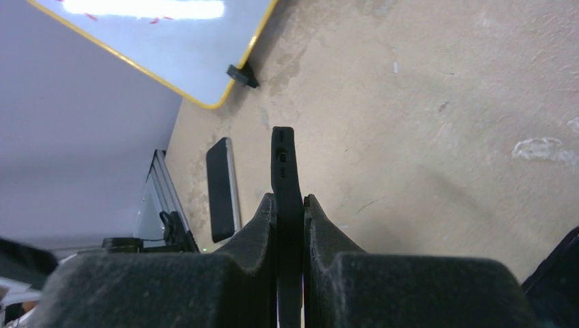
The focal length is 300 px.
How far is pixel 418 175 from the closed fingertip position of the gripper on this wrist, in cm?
11.3

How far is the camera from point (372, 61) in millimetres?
253

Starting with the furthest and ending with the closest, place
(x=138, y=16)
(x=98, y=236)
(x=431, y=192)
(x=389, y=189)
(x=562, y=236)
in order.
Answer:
(x=98, y=236) > (x=138, y=16) > (x=389, y=189) > (x=431, y=192) > (x=562, y=236)

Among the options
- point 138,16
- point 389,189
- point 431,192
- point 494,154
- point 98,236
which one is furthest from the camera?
point 98,236

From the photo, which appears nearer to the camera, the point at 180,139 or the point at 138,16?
the point at 138,16

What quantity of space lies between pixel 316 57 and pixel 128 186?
602mm

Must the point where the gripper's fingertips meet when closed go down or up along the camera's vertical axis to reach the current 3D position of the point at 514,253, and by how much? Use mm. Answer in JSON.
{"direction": "down", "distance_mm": 34}

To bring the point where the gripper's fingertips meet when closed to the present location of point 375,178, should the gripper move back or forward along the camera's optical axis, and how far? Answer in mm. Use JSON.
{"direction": "forward", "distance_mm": 93}

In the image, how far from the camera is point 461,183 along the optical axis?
19.3 centimetres

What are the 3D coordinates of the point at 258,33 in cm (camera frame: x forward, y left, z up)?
(35.1, 4.4, 16.1)

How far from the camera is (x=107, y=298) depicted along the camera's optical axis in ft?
0.103

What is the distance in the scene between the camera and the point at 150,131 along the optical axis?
2.134 feet

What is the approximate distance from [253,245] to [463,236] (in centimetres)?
16.2

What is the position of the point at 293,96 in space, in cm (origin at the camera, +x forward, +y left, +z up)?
(32.9, 0.2, 8.1)

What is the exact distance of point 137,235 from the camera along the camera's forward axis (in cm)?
77.1

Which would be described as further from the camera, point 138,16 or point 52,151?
point 52,151

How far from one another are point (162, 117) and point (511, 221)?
645 mm

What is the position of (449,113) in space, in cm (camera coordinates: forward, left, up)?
(20.1, -10.6, 3.8)

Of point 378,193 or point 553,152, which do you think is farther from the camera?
point 378,193

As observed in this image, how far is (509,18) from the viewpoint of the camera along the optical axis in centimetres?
17.9

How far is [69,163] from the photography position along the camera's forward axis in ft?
1.982

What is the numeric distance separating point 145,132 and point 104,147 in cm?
8.7

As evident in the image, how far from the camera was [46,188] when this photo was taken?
2.006ft

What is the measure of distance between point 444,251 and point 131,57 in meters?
0.415

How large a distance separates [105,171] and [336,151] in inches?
23.52

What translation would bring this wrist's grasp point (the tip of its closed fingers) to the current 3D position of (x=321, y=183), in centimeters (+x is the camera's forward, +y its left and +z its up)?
(13.9, -2.7, 0.1)

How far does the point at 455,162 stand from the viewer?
0.644ft
